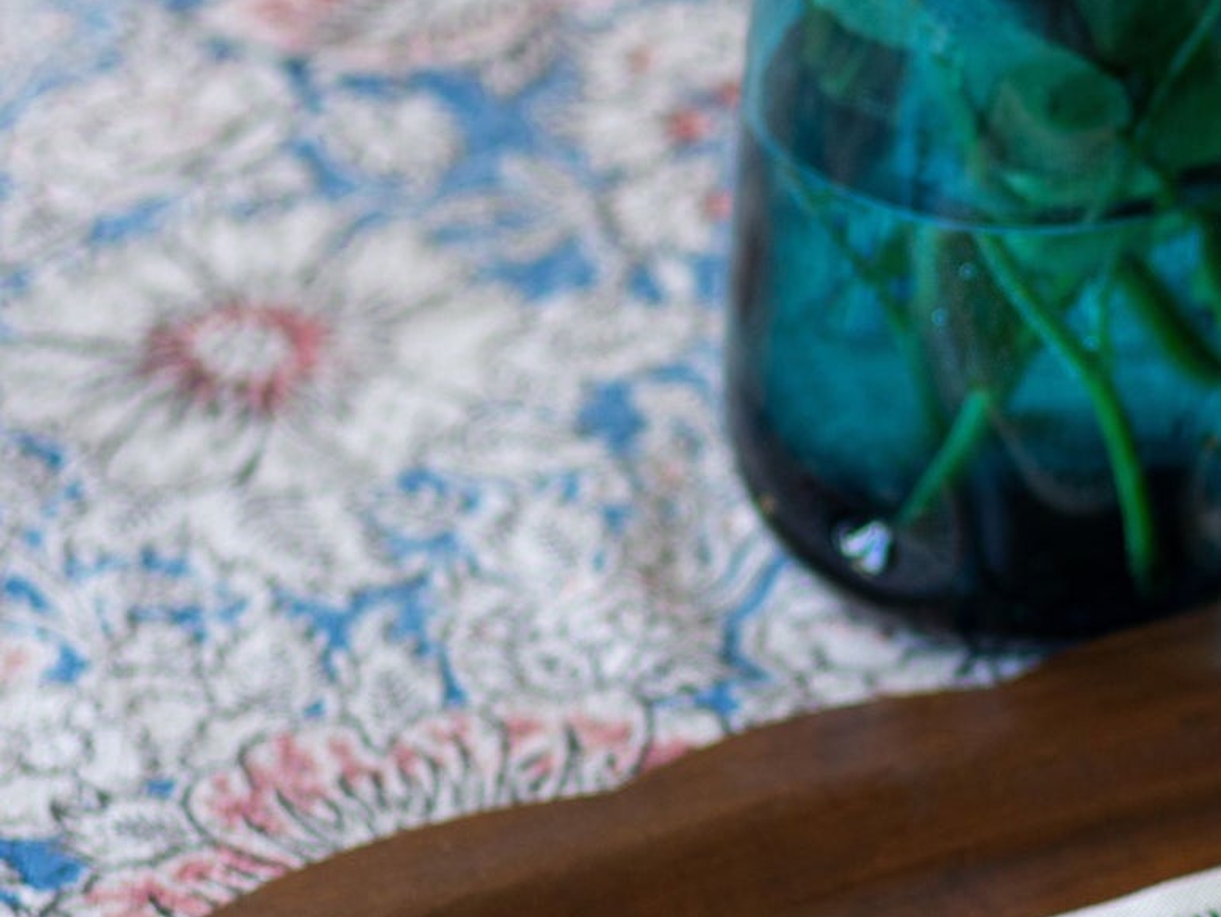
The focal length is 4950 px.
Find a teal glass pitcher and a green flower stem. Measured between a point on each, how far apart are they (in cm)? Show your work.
Teal glass pitcher: at (1064, 175), depth ≈ 89.5 cm
Green flower stem: at (1098, 405), depth ≈ 93.2 cm
Difference in the image plane ≈ 3.9 cm
Depth difference = 93.2 − 89.5 = 3.7 cm
Straight-line distance = √(difference in the image plane² + depth difference²) = √(3.9² + 3.7²) = 5.4 cm
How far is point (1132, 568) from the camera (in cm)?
96.3
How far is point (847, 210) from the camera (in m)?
0.92
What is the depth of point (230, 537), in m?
1.02
